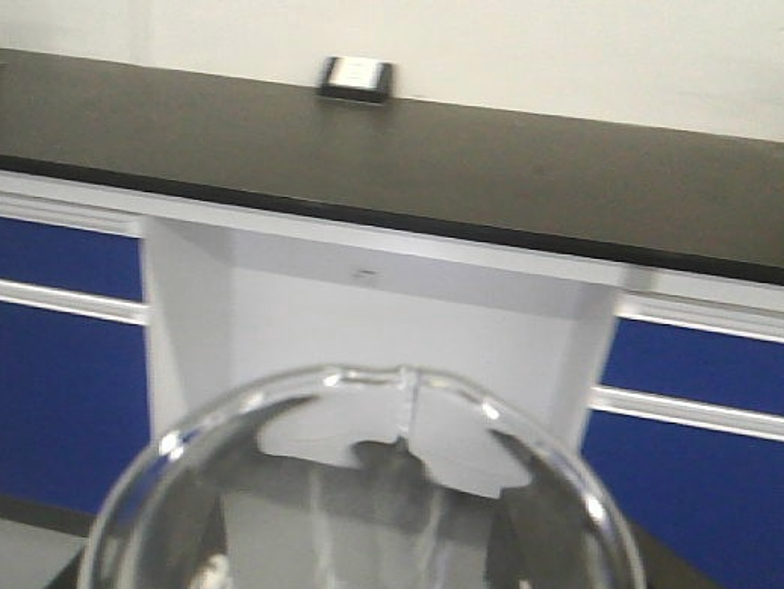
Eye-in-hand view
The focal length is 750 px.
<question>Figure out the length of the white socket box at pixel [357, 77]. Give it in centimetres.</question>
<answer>15 cm</answer>
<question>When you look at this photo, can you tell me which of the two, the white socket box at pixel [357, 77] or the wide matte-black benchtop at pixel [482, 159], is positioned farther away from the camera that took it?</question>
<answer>The white socket box</answer>
